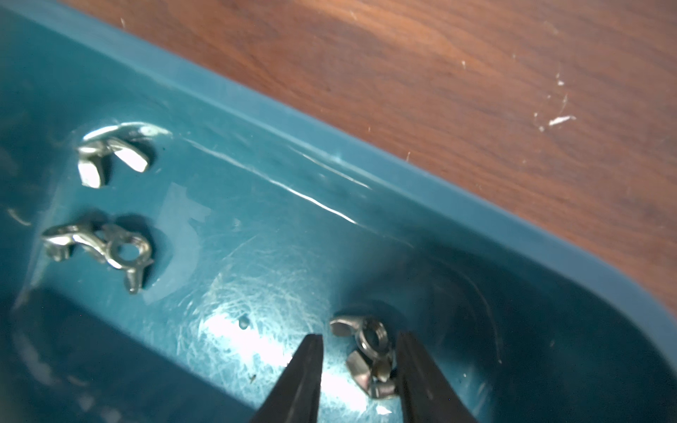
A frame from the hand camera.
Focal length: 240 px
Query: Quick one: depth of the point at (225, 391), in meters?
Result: 0.113 m
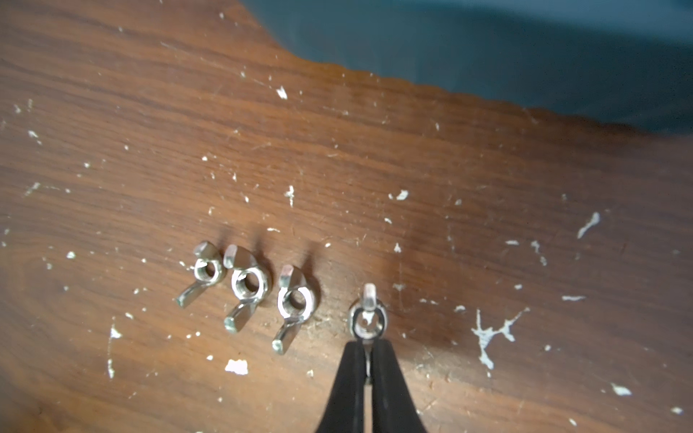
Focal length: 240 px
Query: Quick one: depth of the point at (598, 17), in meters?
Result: 0.057 m
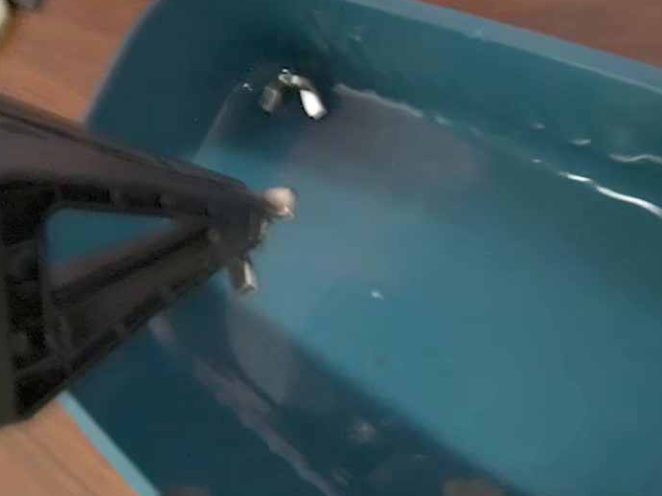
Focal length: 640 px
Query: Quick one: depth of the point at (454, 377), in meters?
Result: 0.234 m
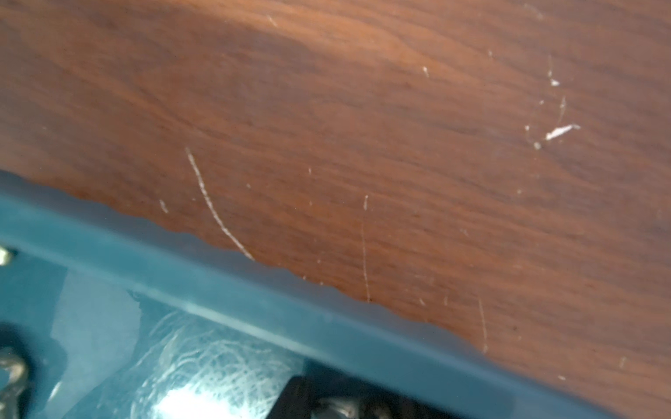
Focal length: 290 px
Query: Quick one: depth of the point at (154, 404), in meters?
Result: 0.099 m
